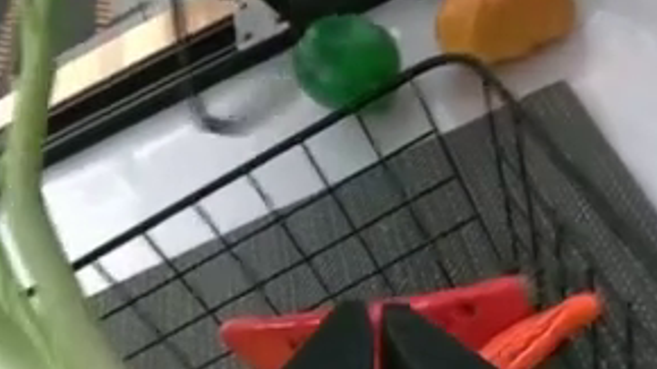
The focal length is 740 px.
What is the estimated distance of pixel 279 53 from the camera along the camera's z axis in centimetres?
62.3

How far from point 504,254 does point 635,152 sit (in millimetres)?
93

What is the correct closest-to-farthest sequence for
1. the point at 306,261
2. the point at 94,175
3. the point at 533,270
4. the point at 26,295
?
the point at 26,295 → the point at 533,270 → the point at 306,261 → the point at 94,175

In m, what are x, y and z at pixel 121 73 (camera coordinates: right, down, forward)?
(-0.197, -0.105, 0.692)

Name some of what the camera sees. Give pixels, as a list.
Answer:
- black wire-mesh rectangular basket [587, 263]

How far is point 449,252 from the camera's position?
1.361 feet

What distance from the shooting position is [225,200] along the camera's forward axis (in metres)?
0.527

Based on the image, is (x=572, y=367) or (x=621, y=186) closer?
(x=572, y=367)

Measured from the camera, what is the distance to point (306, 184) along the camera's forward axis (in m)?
0.502

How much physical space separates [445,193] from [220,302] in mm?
155

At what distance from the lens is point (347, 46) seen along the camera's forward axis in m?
0.494

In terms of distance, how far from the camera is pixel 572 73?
46.8cm

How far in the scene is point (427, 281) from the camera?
0.408 metres

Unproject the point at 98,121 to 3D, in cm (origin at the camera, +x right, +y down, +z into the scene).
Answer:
(-20.9, -5.7, 66.2)

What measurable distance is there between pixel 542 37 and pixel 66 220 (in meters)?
0.392

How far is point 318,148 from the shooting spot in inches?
20.43

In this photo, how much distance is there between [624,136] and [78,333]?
12.17 inches

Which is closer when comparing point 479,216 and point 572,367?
point 572,367
